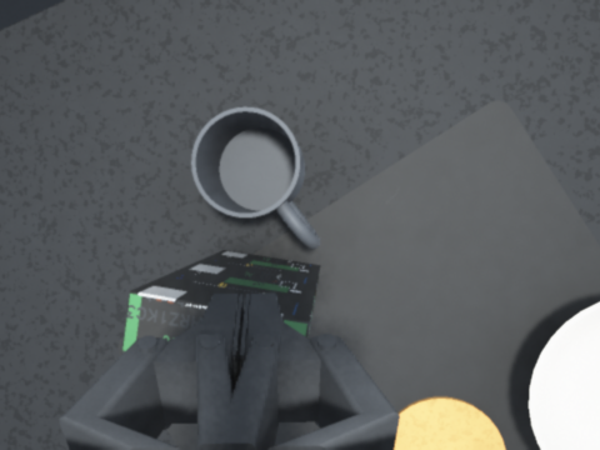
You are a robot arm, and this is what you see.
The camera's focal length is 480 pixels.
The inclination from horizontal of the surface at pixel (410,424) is 0°.
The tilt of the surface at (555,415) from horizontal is 39°.
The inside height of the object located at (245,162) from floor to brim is 6.3 centimetres.
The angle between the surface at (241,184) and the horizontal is 0°.
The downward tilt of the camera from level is 85°.
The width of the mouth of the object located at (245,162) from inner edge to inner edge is 6.5 centimetres.
